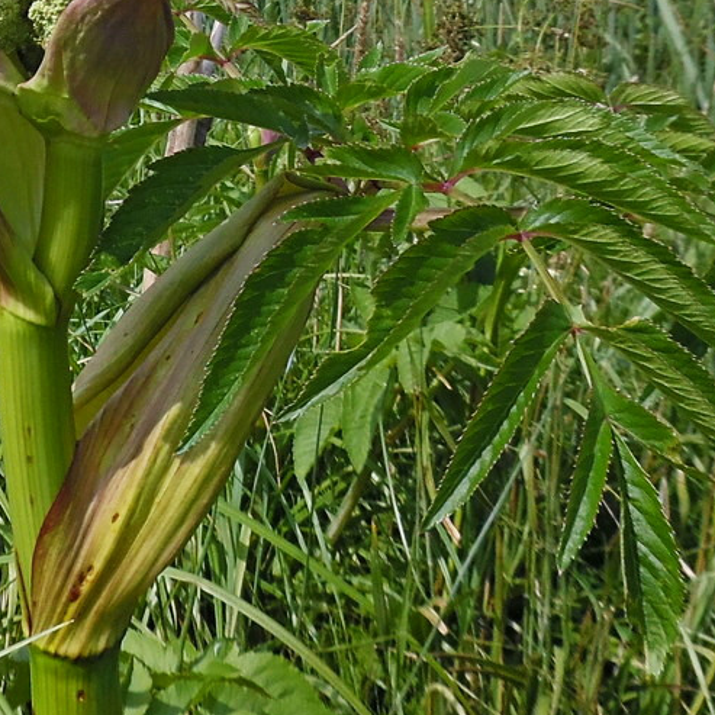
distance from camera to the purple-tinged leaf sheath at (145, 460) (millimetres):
489
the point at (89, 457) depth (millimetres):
494
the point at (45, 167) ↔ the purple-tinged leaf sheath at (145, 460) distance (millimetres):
91
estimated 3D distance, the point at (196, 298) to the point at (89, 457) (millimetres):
58
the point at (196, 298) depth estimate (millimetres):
507
